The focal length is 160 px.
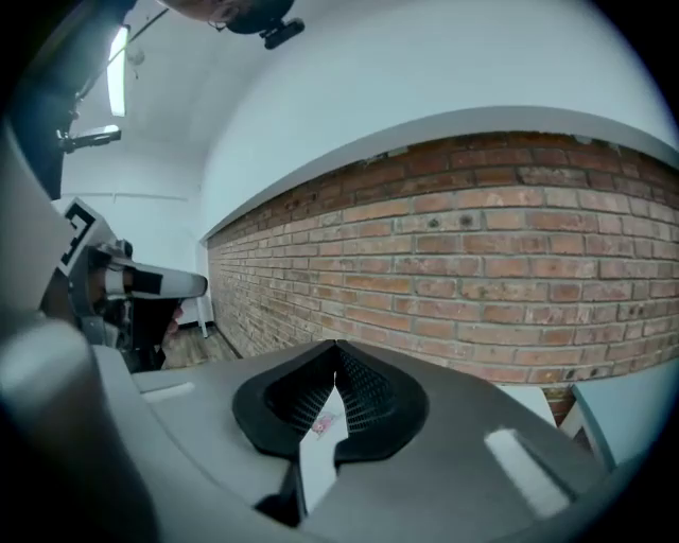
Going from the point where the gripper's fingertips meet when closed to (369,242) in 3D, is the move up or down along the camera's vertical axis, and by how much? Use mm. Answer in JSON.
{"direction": "up", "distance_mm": 137}

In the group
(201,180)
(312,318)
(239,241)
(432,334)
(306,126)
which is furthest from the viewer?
(201,180)

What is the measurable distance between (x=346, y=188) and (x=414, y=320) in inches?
19.53

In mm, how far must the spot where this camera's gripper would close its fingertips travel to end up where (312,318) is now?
613

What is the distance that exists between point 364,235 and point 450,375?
1.575ft

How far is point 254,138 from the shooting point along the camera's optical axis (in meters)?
0.699

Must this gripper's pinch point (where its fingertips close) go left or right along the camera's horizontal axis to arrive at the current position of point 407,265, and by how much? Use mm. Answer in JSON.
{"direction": "right", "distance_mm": 203}

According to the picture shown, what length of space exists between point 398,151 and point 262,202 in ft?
2.303

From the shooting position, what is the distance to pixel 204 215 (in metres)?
1.618

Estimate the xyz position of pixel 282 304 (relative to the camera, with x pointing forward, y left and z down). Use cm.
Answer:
(82.2, 30.5, 19.7)

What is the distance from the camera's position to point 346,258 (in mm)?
560

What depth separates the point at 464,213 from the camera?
0.335m

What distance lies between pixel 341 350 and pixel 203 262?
3032 millimetres

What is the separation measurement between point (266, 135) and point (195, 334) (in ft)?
9.212

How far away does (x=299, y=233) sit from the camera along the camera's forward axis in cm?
70.2

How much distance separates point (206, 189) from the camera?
1.579 m

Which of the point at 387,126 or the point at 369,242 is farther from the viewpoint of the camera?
the point at 369,242

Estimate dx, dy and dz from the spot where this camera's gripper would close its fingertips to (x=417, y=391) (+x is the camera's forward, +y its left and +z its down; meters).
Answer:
(-0.053, -0.040, 0.000)

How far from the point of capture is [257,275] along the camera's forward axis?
989 mm

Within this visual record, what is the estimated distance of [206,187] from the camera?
5.205ft

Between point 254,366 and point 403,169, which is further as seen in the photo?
point 403,169

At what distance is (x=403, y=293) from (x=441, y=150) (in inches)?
16.97

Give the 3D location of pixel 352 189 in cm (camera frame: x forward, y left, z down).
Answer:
(52.5, -4.7, -27.7)

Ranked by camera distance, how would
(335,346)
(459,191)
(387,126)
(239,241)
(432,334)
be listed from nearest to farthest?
(335,346) → (387,126) → (459,191) → (432,334) → (239,241)

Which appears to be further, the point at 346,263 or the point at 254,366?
the point at 346,263

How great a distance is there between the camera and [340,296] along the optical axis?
1.921 ft

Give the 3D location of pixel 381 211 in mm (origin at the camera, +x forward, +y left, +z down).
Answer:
(471, -131, -176)
